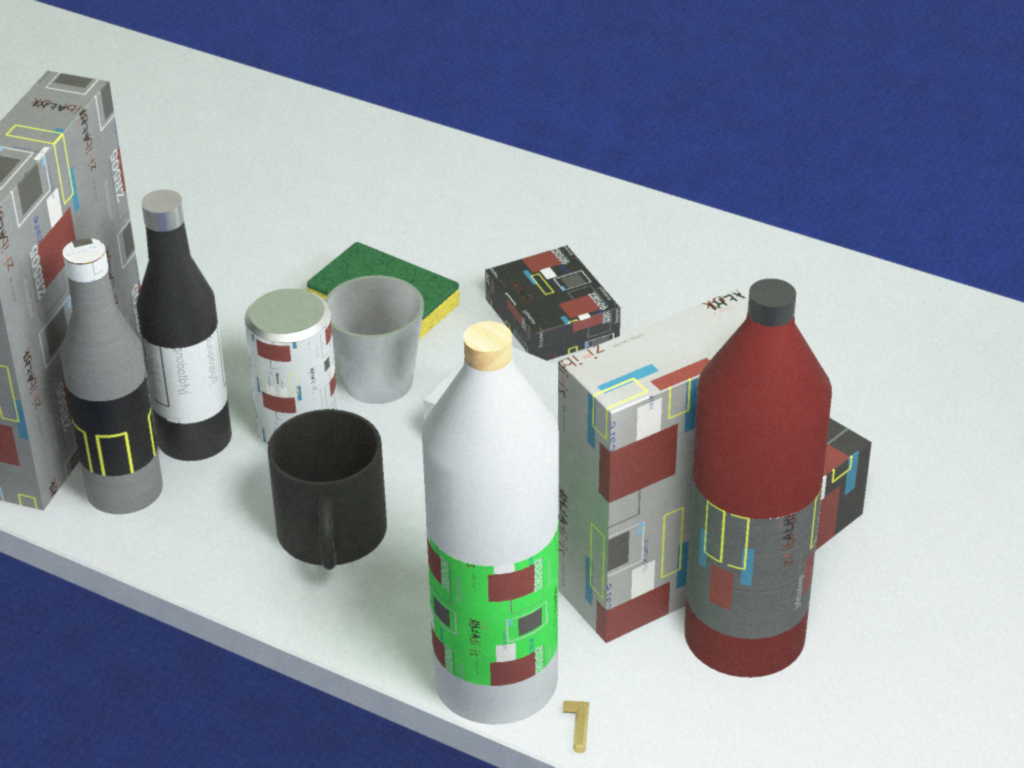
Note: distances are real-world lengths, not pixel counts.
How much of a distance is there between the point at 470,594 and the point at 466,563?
0.028m

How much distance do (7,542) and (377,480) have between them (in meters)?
0.301

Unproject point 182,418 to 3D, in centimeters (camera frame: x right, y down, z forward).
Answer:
(-25.8, 2.7, 170.1)

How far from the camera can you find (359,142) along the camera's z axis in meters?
2.077

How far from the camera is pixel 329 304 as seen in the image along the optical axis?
1760mm

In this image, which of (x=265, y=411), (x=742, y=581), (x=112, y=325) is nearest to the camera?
(x=742, y=581)

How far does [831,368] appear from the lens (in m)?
1.809

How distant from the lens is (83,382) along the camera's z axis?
5.249ft

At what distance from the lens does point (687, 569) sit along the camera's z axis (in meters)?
1.544

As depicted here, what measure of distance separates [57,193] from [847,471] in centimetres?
62.0

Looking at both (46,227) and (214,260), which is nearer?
(46,227)

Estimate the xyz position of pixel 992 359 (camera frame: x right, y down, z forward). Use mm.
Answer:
(401, -20, 1815)

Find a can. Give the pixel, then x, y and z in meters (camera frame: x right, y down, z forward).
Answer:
[289,357], at (-0.170, -0.020, 1.666)

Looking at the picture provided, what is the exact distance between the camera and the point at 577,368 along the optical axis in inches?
57.71

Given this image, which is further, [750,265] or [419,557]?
[750,265]

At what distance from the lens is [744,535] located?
1458 mm

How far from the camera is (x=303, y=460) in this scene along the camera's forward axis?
167.0 cm

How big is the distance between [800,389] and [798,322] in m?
0.468
